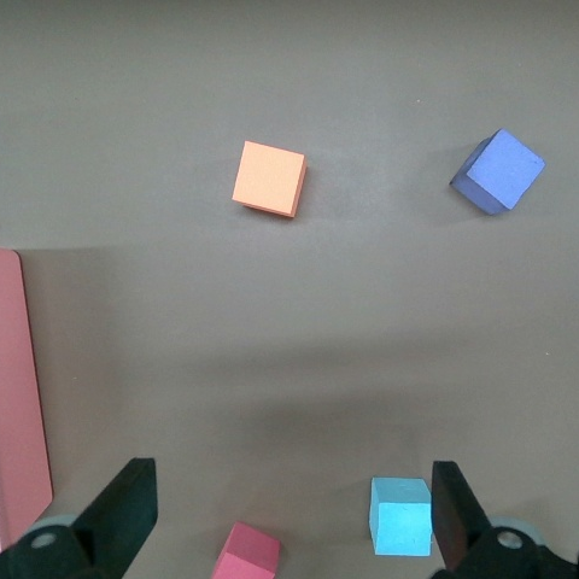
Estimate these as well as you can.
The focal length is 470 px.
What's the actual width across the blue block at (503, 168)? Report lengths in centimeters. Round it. About 6 centimeters across.
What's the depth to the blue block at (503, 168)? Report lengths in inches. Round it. Depth: 18 inches.
